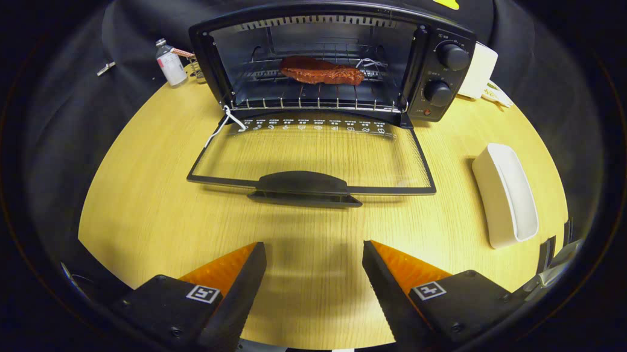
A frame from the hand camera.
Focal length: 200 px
far object the round wooden table at (149,207) vs the dark handle at (305,186) = round wooden table
the dark handle at (305,186) len (centimetres) = 9.0
the small bottle at (169,64) camera distance (centimetres) = 33.6
range the dark handle at (305,186) to the round wooden table at (149,207) (centimetres) = 24.5
